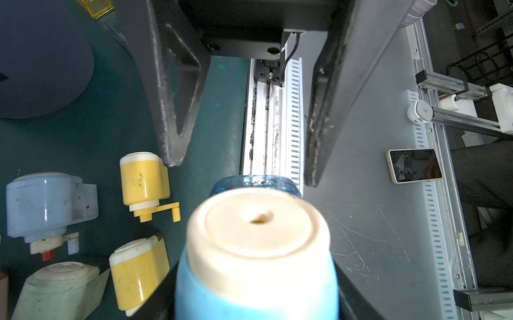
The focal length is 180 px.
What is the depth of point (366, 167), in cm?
41.9
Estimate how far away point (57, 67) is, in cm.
25.4
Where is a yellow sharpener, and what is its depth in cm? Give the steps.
Location: (145, 177)
Opposite edges: (146, 152), (152, 213)
Apparent size = sqrt((152 - 146)**2 + (213 - 152)**2) = 61 px
True size ~ 7.8 cm
Depth = focal length * true size / apparent size = 180 * 7.8 / 61 = 23.0 cm
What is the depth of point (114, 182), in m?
0.296
